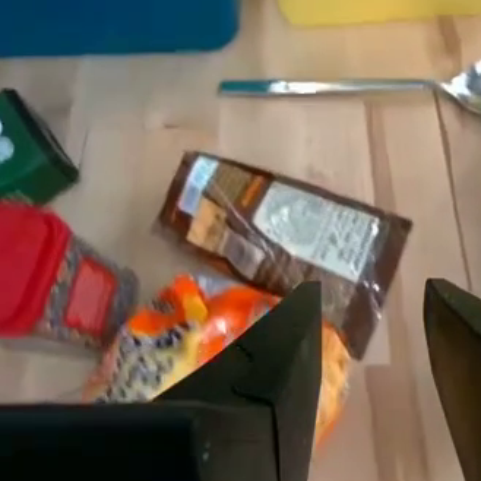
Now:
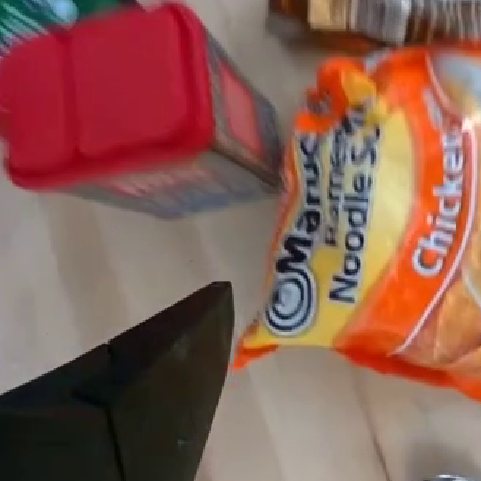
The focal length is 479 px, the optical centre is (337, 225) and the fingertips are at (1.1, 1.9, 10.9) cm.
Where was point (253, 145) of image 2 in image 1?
[91, 323]
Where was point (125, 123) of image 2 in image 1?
out of view
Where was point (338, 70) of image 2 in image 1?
[184, 288]
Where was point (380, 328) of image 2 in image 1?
out of view
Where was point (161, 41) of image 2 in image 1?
[26, 243]
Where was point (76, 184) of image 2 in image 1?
out of view
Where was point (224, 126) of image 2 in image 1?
[55, 315]
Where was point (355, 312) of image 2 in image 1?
out of view
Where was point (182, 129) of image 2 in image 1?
[6, 319]
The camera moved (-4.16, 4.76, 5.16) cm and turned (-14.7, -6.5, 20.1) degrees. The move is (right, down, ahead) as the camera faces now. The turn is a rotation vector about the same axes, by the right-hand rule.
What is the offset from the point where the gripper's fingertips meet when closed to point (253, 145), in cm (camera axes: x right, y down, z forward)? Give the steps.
In image 1: (91, 323)
Lens distortion: small
Without the rotation = (91, 323) rotated by (14.7, 6.5, -20.1) degrees = (187, 262)
Parallax in y = 262 - 145 = 117 px
Pixels from centre = 262 - 225 = 37 px
Depth = (focal length * move down - pixels from centre * move ahead) / parallax = (479 * 4.76 - 37 * 5.16) / 117 = (2280.04 - 190.92) / 117 = 2089.12 / 117 = 17.9 cm
Right of the camera = (x - centre x) * depth / focal length = (253 - 337) * 17.9 / 479 = -3.1 cm
Down from the camera = (y - centre y) * depth / focal length = (145 - 225) * 17.9 / 479 = -3.0 cm
From the fingertips = (right, down, depth) - fingertips = (-3.1, -3.0, 17.9) - (1.1, 1.9, 10.9) = (-4.2, -4.9, 7.0) cm
Is that point where the fingertips would close? no
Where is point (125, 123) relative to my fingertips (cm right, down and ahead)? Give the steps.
In image 1: out of view, so can't triangulate
Depth by eye: about 13.0 cm
Right of the camera = (x - centre x) * depth / focal length = (125 - 337) * 13.0 / 479 = -5.8 cm
Down from the camera = (y - centre y) * depth / focal length = (123 - 225) * 13.0 / 479 = -2.8 cm
From the fingertips = (right, down, depth) - fingertips = (-5.8, -2.8, 13.0) - (1.1, 1.9, 10.9) = (-6.9, -4.7, 2.1) cm
Is that point where the fingertips would close? no
